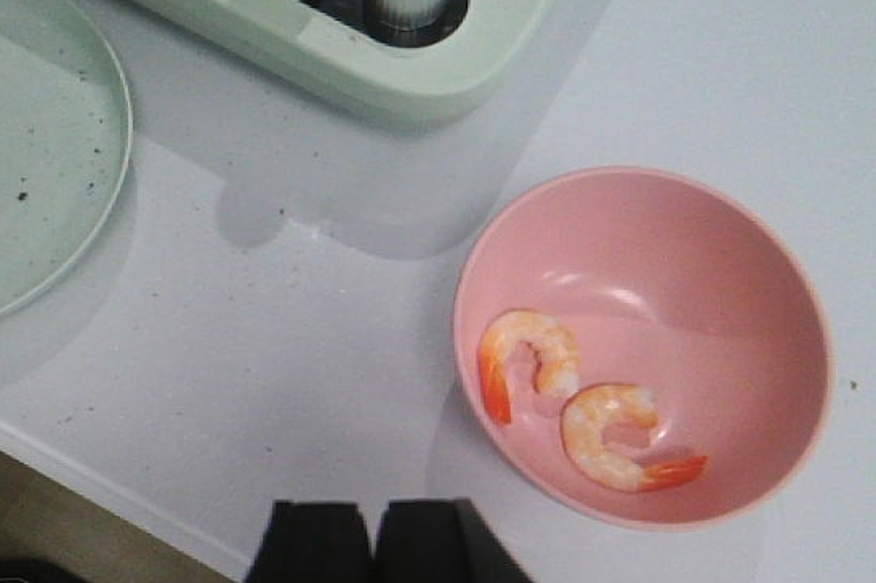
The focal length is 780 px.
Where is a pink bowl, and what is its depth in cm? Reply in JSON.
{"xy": [681, 298], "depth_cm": 32.2}
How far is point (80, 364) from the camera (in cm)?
31.9
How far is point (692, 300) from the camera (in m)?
0.319
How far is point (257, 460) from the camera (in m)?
0.311
